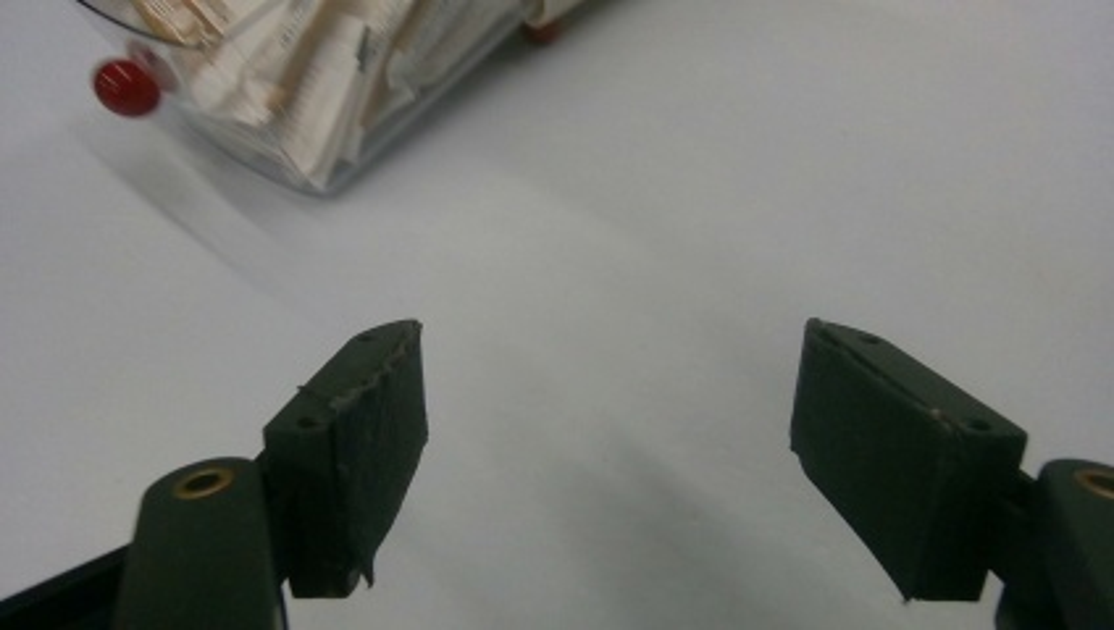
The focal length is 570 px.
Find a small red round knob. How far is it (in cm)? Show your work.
Pixel: (124, 87)
Edges: (107, 107), (143, 72)
Apparent size = √((143 − 107)² + (107 − 72)²) = 50 px
True size ≈ 1.5 cm
Depth = focal length × true size / apparent size = 570 × 1.5 / 50 = 17.1 cm
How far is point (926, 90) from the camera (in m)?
0.221
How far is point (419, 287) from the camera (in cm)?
17.0
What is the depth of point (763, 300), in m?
0.166
